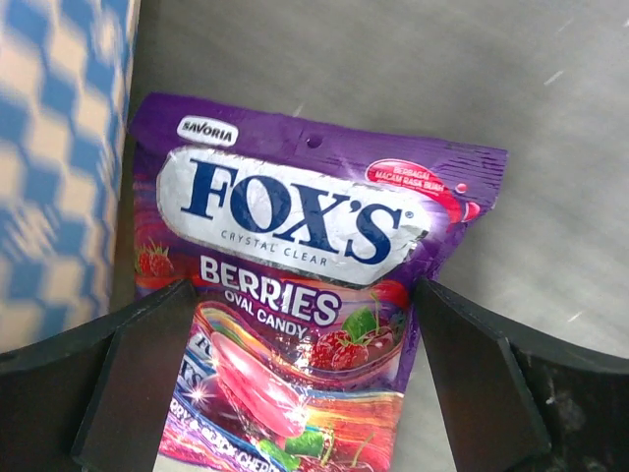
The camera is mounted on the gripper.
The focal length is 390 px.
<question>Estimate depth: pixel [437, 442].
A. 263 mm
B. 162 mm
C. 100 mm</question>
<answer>B</answer>
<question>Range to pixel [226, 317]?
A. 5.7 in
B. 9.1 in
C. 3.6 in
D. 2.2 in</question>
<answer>A</answer>
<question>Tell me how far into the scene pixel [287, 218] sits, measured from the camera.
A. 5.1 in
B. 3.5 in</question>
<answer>A</answer>
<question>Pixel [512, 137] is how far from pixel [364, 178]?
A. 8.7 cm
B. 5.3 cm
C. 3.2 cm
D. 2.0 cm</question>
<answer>B</answer>
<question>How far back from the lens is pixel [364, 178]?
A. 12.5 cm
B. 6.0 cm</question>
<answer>A</answer>
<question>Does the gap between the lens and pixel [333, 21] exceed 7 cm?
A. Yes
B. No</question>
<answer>A</answer>
